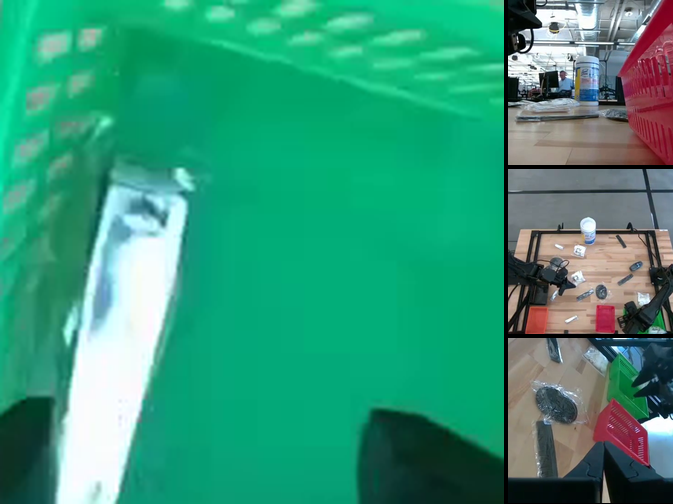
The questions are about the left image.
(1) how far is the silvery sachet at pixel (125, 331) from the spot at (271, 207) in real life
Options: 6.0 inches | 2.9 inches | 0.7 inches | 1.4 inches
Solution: 1.4 inches
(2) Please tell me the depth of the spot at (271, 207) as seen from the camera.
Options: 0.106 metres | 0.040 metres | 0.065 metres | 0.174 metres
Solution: 0.174 metres
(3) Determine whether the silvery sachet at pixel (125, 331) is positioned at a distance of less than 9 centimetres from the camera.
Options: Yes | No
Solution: No
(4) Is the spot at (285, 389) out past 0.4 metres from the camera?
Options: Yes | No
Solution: No
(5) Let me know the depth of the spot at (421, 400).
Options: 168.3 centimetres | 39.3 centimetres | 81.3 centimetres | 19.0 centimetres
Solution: 19.0 centimetres
